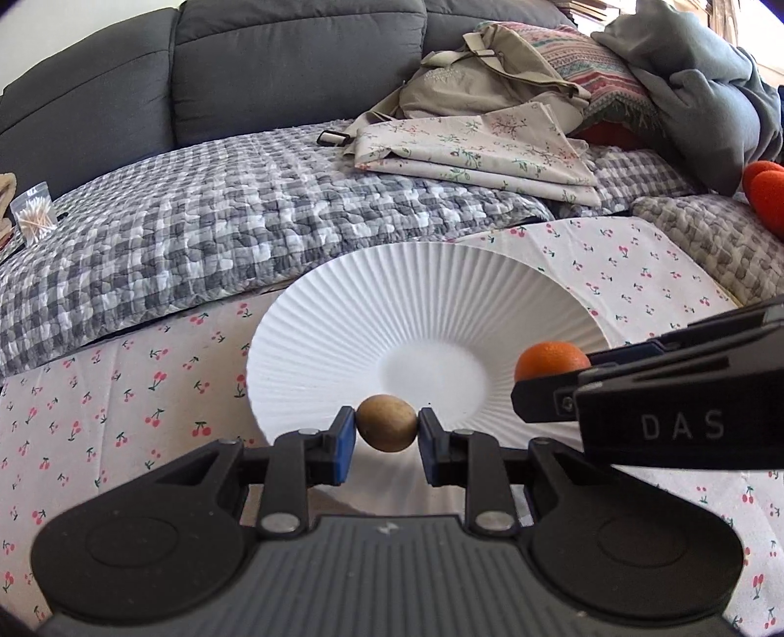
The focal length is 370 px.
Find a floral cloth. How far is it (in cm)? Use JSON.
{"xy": [515, 149], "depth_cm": 44.1}
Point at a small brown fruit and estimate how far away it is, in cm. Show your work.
Location: (385, 419)
Edge pixels: (386, 394), (386, 452)
Size in pixels = 452 - 394 = 58 px
Actual size: about 2.4 cm
Depth = focal length * actual size / size in pixels = 370 * 2.4 / 58 = 15.3 cm
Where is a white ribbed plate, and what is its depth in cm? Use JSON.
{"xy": [434, 326], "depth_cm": 25.6}
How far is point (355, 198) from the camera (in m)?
0.341
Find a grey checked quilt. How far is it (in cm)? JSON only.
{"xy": [183, 229], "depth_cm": 29.8}
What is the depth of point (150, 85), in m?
0.539
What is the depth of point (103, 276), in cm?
26.8
